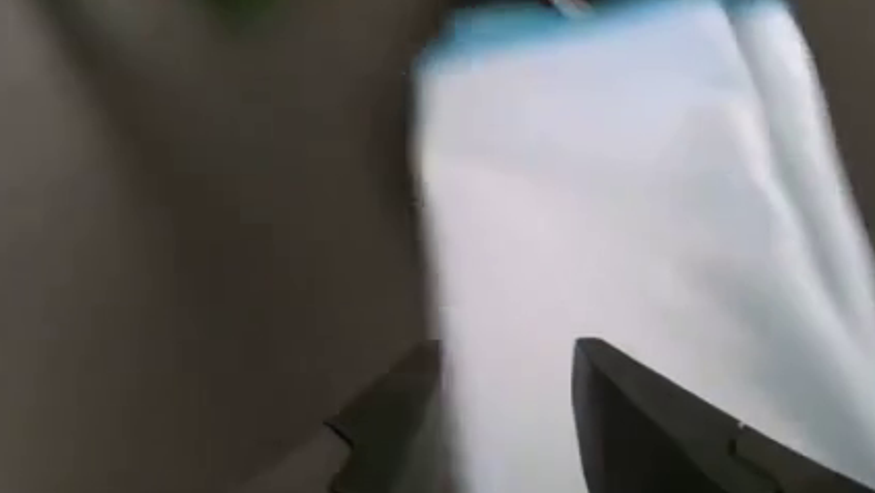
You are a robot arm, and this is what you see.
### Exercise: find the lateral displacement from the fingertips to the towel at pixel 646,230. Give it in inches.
right: 1.7 in

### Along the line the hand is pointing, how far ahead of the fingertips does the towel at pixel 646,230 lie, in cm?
7.6 cm

